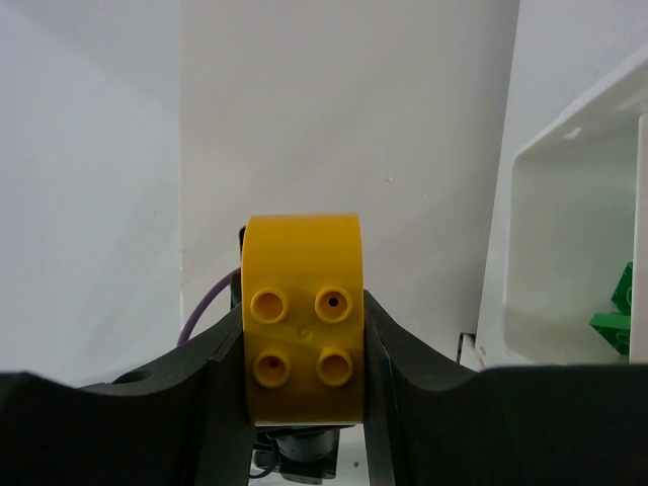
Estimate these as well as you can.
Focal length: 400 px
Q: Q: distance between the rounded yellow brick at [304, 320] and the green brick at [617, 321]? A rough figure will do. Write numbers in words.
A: two hundred forty-one millimetres
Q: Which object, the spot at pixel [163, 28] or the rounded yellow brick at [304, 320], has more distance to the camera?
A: the spot at pixel [163, 28]
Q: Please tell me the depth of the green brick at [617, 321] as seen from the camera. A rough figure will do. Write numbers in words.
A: two hundred forty-seven millimetres
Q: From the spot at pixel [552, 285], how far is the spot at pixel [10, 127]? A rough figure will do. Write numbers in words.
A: nine hundred sixty-nine millimetres
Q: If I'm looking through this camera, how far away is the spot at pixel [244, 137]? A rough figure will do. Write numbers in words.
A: seven hundred ten millimetres
